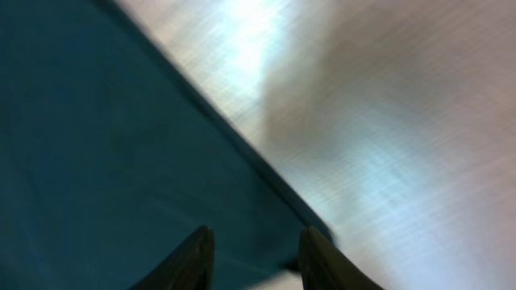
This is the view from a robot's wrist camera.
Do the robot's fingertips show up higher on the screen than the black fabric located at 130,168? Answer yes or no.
No.

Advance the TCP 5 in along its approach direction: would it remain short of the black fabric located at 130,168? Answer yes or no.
No.

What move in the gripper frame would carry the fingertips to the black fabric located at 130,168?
3.5 in left, 0.9 in down, 3.5 in forward.

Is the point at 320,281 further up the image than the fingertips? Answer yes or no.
No.

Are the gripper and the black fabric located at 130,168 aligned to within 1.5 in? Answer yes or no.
No.

